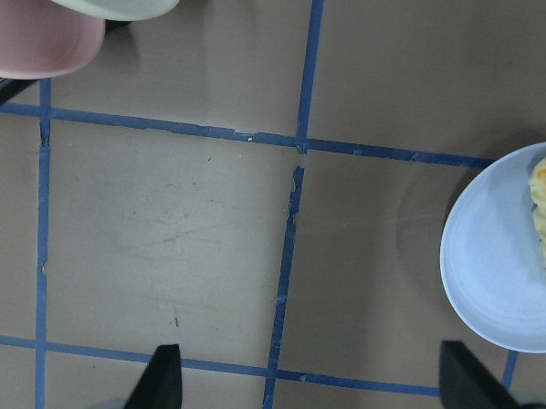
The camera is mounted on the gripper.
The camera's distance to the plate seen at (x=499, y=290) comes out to 41 centimetres.
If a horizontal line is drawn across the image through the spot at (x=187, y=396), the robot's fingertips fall above it.
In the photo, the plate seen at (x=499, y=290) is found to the right of the gripper.
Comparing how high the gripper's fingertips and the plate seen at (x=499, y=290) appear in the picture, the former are lower.
